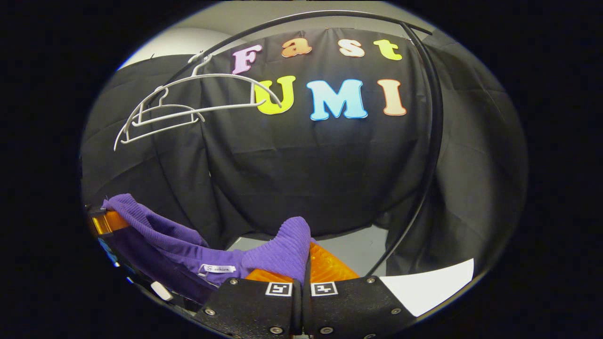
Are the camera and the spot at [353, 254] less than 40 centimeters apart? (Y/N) N
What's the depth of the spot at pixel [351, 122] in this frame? In this image, the depth of the spot at pixel [351, 122] is roughly 78.6 centimeters.
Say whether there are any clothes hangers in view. Yes, there are.
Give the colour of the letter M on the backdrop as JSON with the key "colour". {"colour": "blue"}
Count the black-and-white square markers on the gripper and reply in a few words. Two markers
